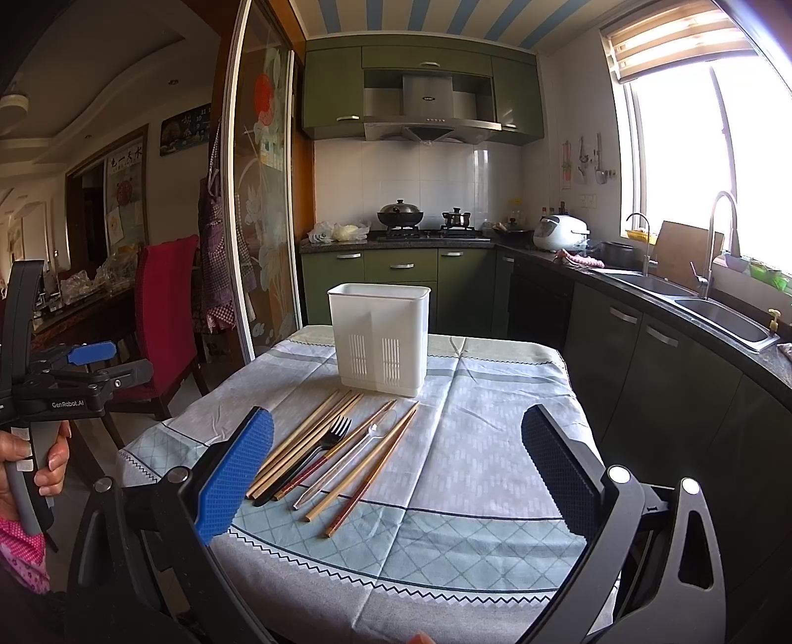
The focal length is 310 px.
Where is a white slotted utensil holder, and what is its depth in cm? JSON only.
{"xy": [380, 338], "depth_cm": 42.9}
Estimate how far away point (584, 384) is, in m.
1.00
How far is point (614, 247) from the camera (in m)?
1.20
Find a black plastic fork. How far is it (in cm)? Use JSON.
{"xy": [310, 456], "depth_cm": 33.5}
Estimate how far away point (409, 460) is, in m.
0.33
